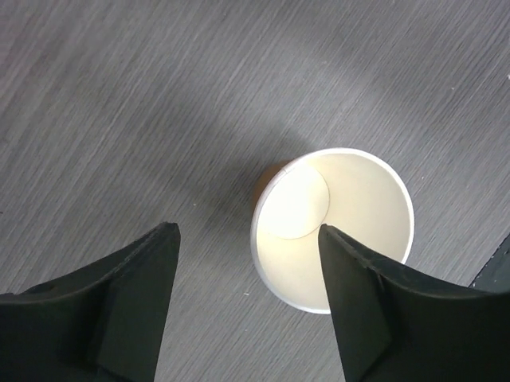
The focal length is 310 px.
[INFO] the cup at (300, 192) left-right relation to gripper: right
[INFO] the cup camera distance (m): 0.249
